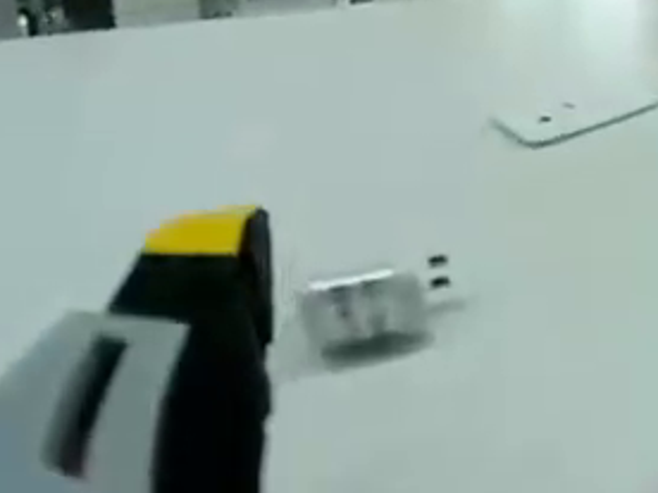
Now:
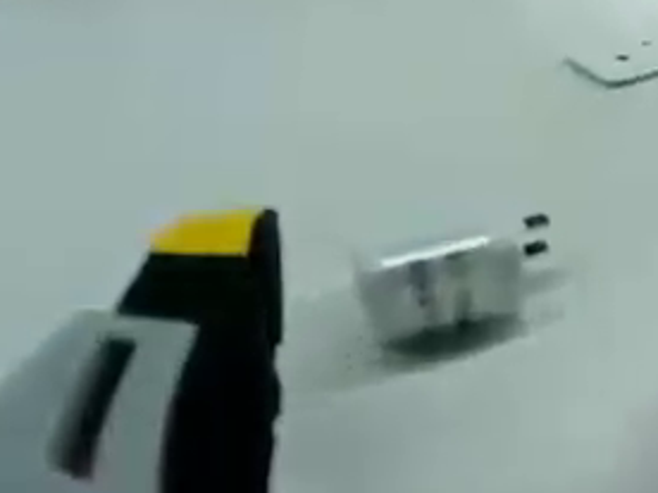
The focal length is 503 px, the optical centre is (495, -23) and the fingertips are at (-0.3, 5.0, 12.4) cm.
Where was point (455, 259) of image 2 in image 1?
[369, 286]
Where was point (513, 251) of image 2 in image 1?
[416, 283]
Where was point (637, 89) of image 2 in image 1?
[558, 148]
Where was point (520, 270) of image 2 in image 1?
[424, 298]
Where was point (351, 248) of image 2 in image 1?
[288, 272]
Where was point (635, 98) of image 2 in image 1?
[554, 156]
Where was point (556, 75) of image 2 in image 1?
[481, 135]
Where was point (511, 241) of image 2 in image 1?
[414, 275]
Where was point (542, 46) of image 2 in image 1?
[476, 109]
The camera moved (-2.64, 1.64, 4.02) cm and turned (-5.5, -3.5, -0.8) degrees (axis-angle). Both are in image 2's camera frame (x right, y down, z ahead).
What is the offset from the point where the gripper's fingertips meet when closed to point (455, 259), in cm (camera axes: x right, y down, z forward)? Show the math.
Match in image 1: (369, 286)
Lens distortion: too large to triangulate
Depth by eye ≈ 12.2 cm
Right of the camera ≈ -1.1 cm
Down from the camera ≈ 7.7 cm
Offset = (right, down, depth) − fingertips = (-1.1, 7.7, 12.2) − (-0.3, 5.0, 12.4) = (-0.8, 2.7, -0.2) cm
Between the fingers? no
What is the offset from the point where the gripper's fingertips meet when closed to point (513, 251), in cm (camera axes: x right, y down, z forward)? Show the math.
Match in image 1: (416, 283)
Lens distortion: too large to triangulate
Depth by eye ≈ 12.9 cm
Right of the camera ≈ 0.5 cm
Down from the camera ≈ 7.9 cm
Offset = (right, down, depth) − fingertips = (0.5, 7.9, 12.9) − (-0.3, 5.0, 12.4) = (0.8, 2.9, 0.5) cm
Between the fingers? no
